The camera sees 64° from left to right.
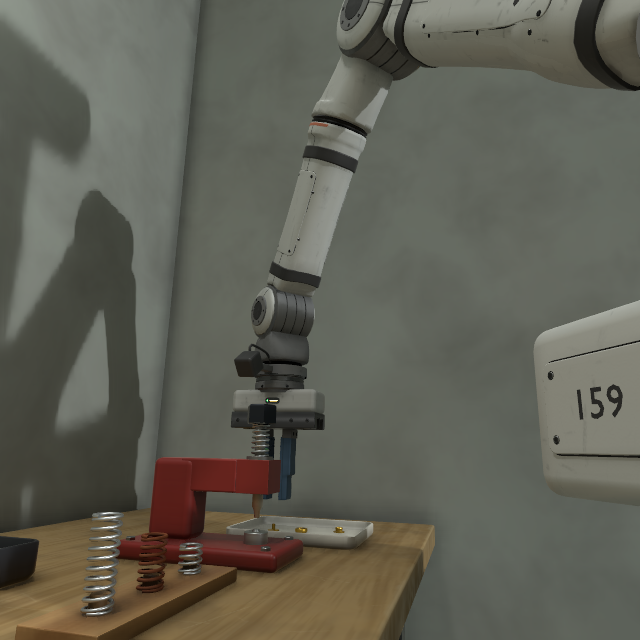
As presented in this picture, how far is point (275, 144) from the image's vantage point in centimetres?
99.0

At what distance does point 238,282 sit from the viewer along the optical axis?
0.937 m

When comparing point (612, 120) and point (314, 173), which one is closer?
point (314, 173)

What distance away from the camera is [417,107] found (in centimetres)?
92.3

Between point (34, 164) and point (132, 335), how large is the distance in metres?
0.300

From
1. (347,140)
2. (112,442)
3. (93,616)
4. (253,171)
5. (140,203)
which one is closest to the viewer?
(93,616)

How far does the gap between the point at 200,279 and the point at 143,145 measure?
0.257 meters

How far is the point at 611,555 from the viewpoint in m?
0.677

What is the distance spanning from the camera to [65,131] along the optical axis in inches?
28.56

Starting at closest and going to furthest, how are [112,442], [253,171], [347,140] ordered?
[347,140] → [112,442] → [253,171]

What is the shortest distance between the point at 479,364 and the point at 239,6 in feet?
3.016

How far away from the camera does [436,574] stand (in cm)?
72.9

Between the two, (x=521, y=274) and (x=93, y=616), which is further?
(x=521, y=274)

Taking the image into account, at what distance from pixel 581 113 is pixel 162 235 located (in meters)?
0.757

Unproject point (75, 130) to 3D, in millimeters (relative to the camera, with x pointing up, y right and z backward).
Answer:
(278, -359, -745)

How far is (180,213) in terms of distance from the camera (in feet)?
3.320

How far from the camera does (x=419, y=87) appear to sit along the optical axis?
0.932 m

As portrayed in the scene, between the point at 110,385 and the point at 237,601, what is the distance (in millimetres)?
531

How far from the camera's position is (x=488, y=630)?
27.34 inches

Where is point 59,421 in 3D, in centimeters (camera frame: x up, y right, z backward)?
(-13.8, -35.4, -68.9)

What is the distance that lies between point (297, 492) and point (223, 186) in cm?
59.1

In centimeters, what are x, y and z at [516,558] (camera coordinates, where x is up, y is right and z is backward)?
(-33.2, 27.3, -70.6)

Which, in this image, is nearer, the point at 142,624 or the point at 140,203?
the point at 142,624
